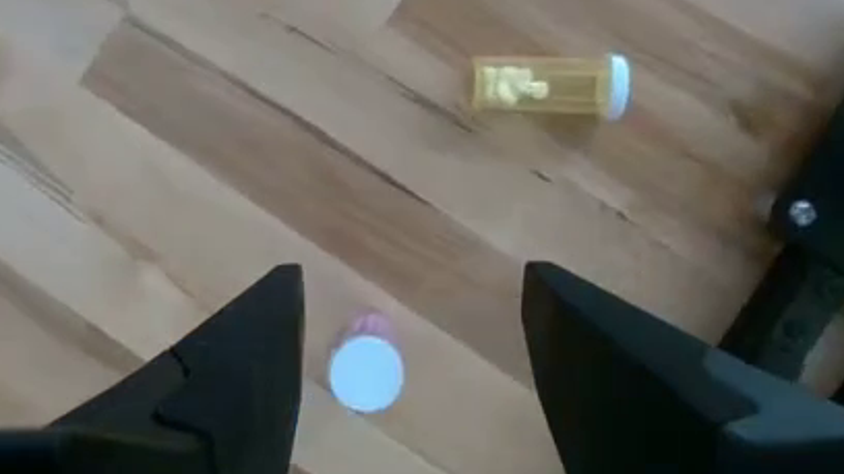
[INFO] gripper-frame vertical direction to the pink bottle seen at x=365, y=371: down
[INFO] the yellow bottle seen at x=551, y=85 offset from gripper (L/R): 7 centimetres to the right
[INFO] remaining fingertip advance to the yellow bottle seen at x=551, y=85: 20 centimetres
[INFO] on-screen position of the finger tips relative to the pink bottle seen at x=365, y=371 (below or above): above
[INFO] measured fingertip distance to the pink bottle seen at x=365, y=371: 14 centimetres
